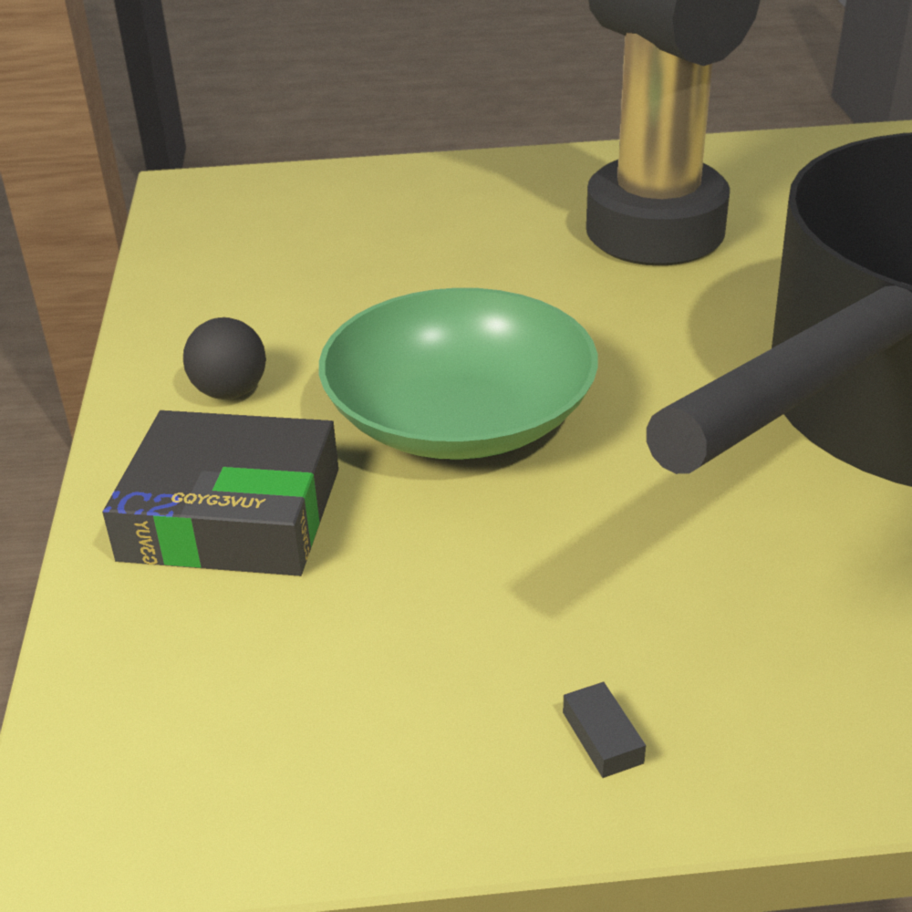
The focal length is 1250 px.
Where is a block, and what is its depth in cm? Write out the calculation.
Location: (604, 730)
Opposite edges: (580, 689), (628, 769)
Apparent size = √((628 − 580)² + (769 − 689)²) = 93 px
Real size ≈ 3.3 cm
Distance from the camera = focal length × real size ÷ apparent size = 1250 × 3.3 ÷ 93 = 44.4 cm
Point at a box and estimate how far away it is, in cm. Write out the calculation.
Location: (224, 492)
Opposite edges: (119, 483), (327, 499)
Apparent size = √((327 − 119)² + (499 − 483)²) = 209 px
Real size ≈ 8.7 cm
Distance from the camera = focal length × real size ÷ apparent size = 1250 × 8.7 ÷ 209 = 52.0 cm
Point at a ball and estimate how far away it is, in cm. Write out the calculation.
Location: (224, 357)
Opposite edges: (182, 358), (265, 358)
Apparent size = 265 − 182 = 83 px
Real size ≈ 3.9 cm
Distance from the camera = focal length × real size ÷ apparent size = 1250 × 3.9 ÷ 83 = 58.7 cm
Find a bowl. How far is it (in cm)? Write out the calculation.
Location: (458, 371)
Opposite edges: (322, 384), (597, 361)
Apparent size = √((597 − 322)² + (384 − 361)²) = 276 px
Real size ≈ 12.6 cm
Distance from the camera = focal length × real size ÷ apparent size = 1250 × 12.6 ÷ 276 = 57.1 cm
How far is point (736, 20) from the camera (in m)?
0.642
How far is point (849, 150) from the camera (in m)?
0.605
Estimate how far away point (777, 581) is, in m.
0.503
